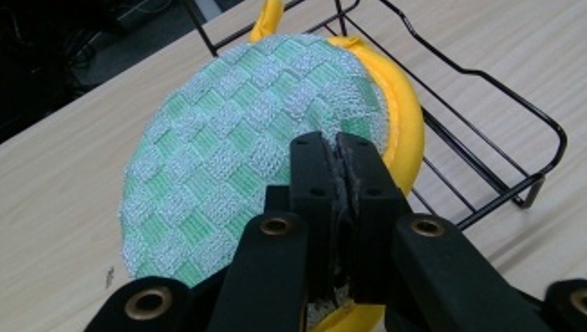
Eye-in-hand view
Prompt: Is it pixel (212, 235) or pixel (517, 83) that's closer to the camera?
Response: Pixel (212, 235).

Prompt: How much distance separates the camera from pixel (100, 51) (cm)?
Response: About 160.8 centimeters.

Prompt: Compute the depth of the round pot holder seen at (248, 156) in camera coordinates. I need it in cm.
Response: About 12.1 centimeters.

